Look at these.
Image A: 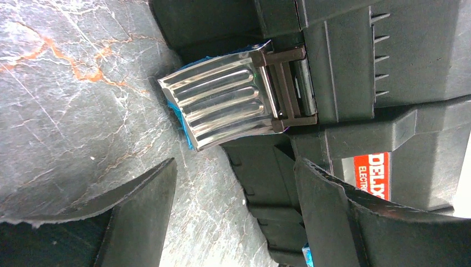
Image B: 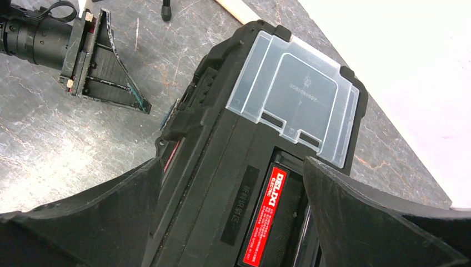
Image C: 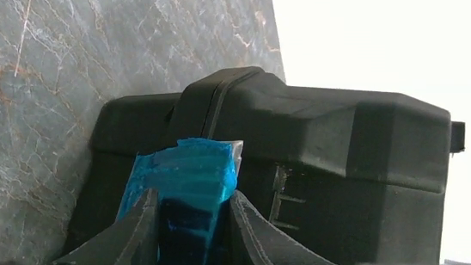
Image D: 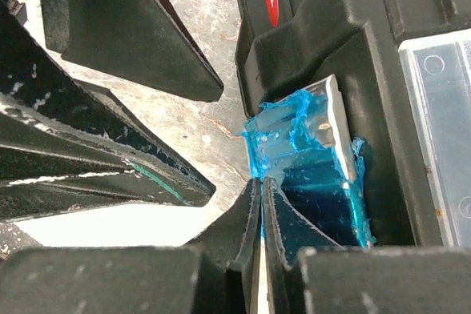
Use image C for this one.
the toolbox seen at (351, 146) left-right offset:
Right: 7 cm.
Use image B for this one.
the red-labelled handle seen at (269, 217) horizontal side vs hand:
Right.
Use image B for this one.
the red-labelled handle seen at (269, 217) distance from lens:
21 cm.
